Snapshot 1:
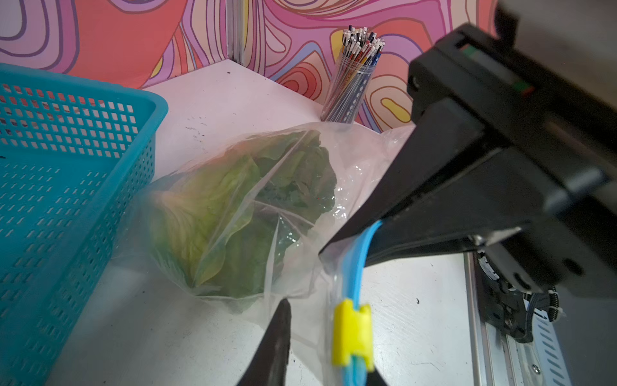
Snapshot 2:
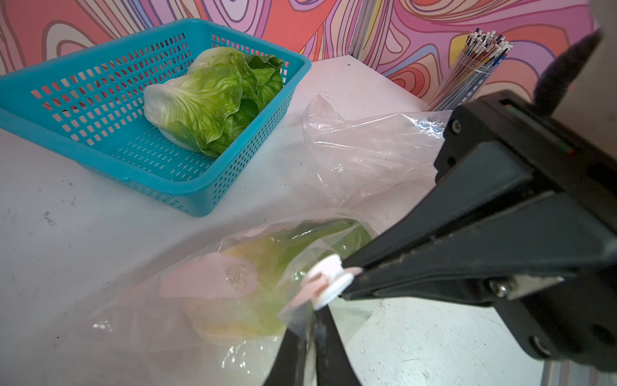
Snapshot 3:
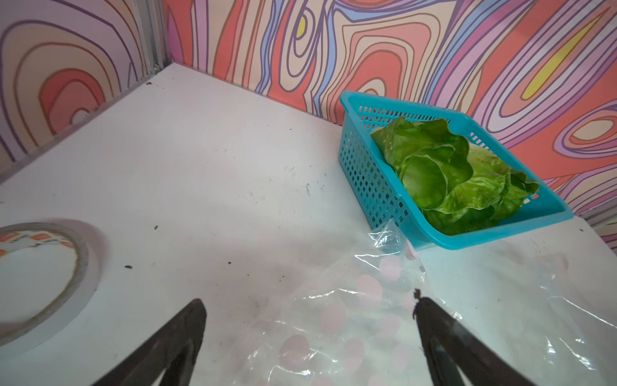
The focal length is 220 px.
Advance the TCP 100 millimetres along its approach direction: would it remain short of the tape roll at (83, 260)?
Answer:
no
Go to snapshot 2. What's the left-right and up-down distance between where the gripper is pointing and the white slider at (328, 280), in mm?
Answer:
right: 7 and up: 22
